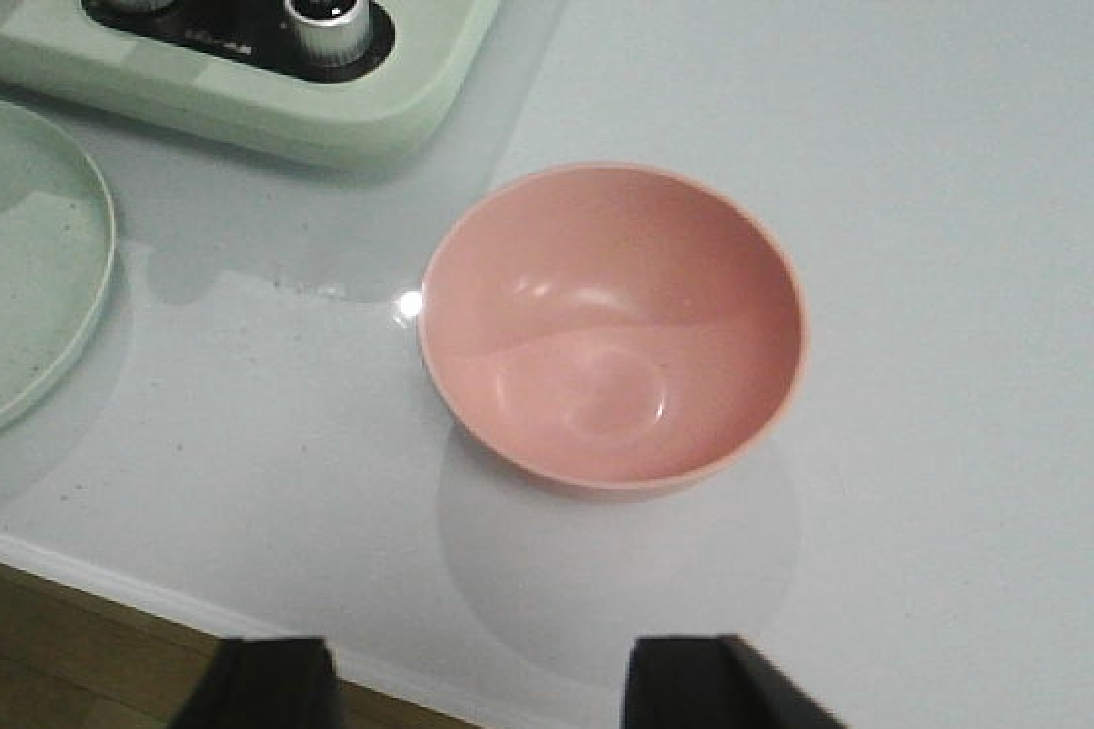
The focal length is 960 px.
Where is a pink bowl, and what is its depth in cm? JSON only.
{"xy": [611, 329], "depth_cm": 38.8}
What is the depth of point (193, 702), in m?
0.098
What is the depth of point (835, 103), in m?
0.453
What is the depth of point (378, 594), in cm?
35.3
